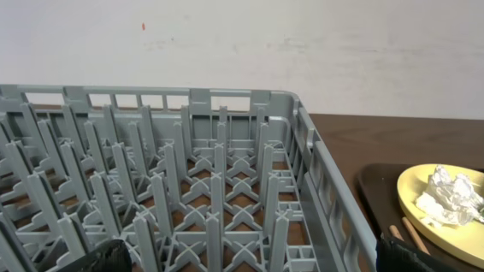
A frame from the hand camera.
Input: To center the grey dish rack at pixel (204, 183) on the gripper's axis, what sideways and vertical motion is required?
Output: 61 millimeters left; 120 millimeters down
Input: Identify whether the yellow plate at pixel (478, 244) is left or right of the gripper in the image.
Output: Right
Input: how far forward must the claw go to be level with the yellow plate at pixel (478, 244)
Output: Roughly 163 millimeters
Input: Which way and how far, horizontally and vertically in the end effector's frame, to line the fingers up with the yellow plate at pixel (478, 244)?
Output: 255 millimeters right; 154 millimeters down
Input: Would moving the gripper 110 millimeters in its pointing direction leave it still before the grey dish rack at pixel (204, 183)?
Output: Yes
